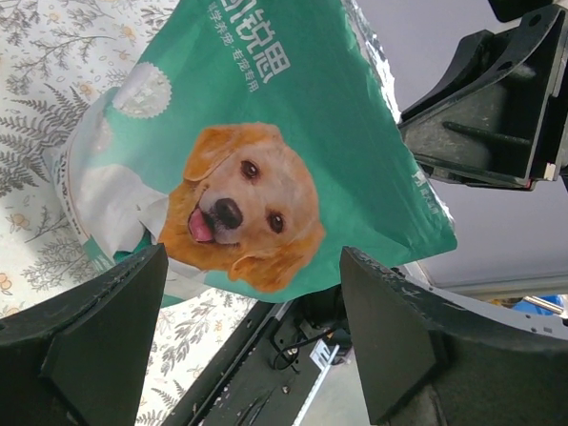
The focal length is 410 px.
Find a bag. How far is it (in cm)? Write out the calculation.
Location: (233, 159)
Opposite edges: (174, 11), (292, 299)
Apparent size = sqrt((292 - 174)**2 + (299 - 11)**2) = 311 px
Physical size ~ 20.0 cm
Distance = focal length * physical size / apparent size = 410 * 20.0 / 311 = 26.4 cm
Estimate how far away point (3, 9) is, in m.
0.460
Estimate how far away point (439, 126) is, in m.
0.230
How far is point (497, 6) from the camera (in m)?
0.277
